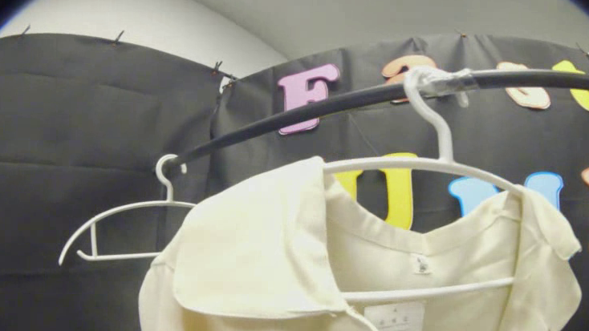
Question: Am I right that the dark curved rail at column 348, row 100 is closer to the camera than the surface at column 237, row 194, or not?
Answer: no

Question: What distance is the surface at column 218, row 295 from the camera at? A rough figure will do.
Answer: 10 centimetres

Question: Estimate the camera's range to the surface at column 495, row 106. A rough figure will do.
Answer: 60 centimetres

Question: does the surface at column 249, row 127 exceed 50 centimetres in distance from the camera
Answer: no

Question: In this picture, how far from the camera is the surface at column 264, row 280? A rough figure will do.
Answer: 10 centimetres

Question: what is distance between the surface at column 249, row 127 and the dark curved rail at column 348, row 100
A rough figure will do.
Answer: 14 centimetres

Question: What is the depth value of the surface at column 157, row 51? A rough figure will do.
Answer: 105 centimetres

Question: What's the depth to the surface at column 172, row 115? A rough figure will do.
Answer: 106 centimetres

